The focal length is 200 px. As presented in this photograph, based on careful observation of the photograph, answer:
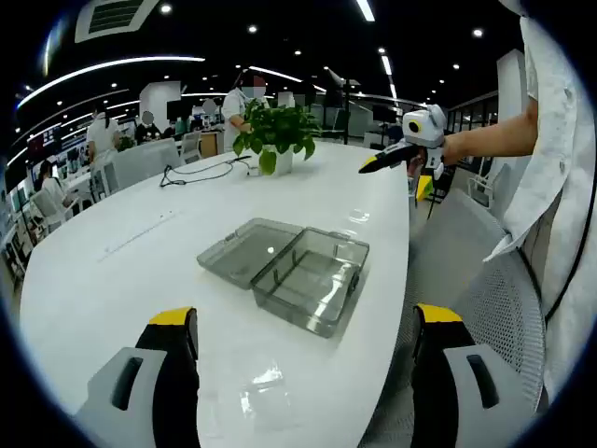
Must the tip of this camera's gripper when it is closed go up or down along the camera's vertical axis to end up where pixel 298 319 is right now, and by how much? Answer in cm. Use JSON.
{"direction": "down", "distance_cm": 5.5}

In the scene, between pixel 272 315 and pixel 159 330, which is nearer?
pixel 159 330

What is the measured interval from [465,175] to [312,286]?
302.8 cm

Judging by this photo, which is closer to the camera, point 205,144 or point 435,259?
point 435,259

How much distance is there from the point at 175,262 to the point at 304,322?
0.26m

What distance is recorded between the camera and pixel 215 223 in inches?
16.92

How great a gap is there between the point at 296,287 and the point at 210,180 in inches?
24.41

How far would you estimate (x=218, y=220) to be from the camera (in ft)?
1.44

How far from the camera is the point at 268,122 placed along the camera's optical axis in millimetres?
650

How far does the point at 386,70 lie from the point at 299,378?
5.54m

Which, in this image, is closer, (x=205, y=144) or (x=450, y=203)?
(x=450, y=203)

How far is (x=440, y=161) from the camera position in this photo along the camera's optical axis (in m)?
0.30

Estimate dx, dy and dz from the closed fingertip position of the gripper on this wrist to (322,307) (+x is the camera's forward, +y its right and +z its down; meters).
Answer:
(0.132, 0.023, 0.055)

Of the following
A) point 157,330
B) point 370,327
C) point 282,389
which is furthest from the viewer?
point 370,327

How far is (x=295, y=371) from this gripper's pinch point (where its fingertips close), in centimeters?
11.5

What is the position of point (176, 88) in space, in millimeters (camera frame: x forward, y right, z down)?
(3615, -3474, -3713)

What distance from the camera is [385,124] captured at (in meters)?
4.29

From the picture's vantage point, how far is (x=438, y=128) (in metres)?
0.29

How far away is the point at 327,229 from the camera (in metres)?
0.43

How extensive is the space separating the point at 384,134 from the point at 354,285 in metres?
5.17

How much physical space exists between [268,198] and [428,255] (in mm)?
439

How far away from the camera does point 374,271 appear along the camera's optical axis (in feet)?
1.03

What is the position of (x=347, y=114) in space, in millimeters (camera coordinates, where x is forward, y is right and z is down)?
(1863, 483, -1176)

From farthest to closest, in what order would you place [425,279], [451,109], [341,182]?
[451,109] → [341,182] → [425,279]

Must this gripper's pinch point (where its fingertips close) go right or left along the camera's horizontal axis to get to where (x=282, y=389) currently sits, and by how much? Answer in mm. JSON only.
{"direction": "left", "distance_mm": 25}

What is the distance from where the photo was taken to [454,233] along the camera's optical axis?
0.862ft

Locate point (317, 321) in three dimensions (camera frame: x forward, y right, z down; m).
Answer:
(0.188, 0.016, 0.103)
